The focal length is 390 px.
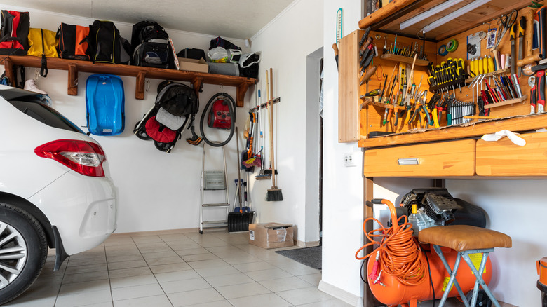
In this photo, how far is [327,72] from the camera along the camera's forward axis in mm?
2676

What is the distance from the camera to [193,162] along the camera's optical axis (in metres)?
5.44

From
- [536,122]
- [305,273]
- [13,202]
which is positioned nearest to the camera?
[536,122]

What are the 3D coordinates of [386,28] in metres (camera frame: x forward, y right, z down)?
(2.38, 0.70, -0.77)

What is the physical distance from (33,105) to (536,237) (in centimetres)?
297

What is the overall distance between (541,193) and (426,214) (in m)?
0.62

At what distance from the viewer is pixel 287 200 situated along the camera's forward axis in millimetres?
4535

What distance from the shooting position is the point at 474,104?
227 centimetres

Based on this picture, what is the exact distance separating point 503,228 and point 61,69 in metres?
4.97

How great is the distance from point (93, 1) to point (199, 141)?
2.10 metres

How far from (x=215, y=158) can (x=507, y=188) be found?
3994 mm

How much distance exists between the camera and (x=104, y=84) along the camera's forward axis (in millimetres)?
4875

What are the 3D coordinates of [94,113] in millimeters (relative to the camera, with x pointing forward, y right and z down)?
(4727, -2188, -492)

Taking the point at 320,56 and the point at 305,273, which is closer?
the point at 305,273

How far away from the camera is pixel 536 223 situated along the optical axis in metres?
2.06

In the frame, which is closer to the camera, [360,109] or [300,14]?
[360,109]

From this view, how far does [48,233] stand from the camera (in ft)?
7.57

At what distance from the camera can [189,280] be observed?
2.83m

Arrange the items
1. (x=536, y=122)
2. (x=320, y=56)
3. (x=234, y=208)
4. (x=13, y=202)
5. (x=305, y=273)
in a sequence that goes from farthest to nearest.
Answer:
(x=234, y=208) → (x=320, y=56) → (x=305, y=273) → (x=13, y=202) → (x=536, y=122)

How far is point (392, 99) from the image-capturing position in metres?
2.45

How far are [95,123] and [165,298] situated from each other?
10.0ft

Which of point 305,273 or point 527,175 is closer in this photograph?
point 527,175

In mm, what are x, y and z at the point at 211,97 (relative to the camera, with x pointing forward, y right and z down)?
(5539, -888, -798)
